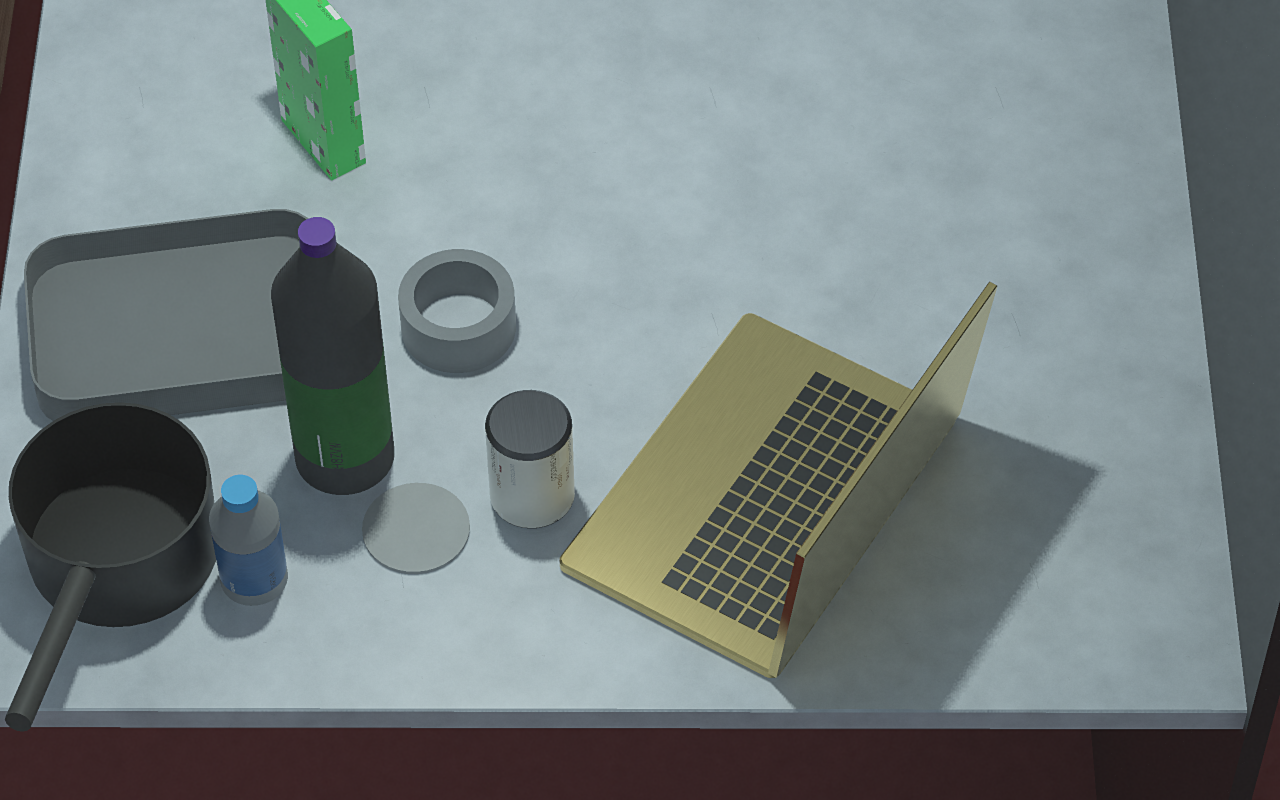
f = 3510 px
Tell me the width of the coaster at pixel (416, 528) in the real world. -> 0.09 meters.
